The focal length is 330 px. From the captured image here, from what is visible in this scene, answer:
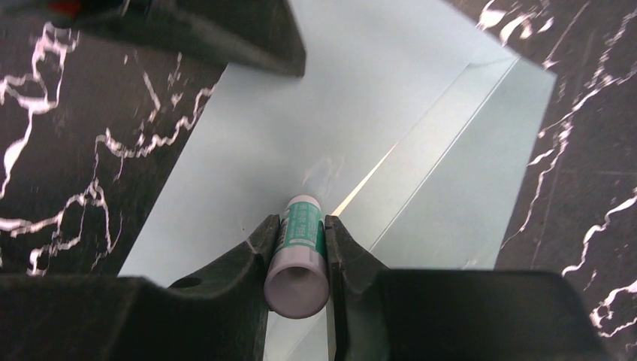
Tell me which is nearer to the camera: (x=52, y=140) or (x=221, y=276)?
(x=221, y=276)

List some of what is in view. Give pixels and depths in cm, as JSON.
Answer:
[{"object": "pale teal paper envelope", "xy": [248, 144], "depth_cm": 16.3}]

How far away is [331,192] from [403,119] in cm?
5.0

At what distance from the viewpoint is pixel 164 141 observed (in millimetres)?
166

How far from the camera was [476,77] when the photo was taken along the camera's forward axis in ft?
0.486

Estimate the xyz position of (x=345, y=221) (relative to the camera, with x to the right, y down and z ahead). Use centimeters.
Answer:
(1.4, 2.0, 17.0)

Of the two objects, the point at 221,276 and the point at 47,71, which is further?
the point at 47,71

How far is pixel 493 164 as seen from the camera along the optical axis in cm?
15.8

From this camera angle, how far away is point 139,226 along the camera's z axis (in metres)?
0.180

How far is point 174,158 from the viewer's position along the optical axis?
16.8 cm

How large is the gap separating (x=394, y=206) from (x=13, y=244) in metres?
0.219

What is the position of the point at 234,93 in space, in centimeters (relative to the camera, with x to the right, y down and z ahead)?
(-4.1, -4.3, 15.7)

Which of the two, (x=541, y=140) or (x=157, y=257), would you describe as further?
(x=157, y=257)

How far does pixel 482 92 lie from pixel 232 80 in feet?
0.385

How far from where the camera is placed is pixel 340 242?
0.347 feet

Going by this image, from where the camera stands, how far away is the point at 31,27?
154 mm

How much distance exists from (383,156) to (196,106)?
0.095 m

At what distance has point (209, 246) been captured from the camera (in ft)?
0.587
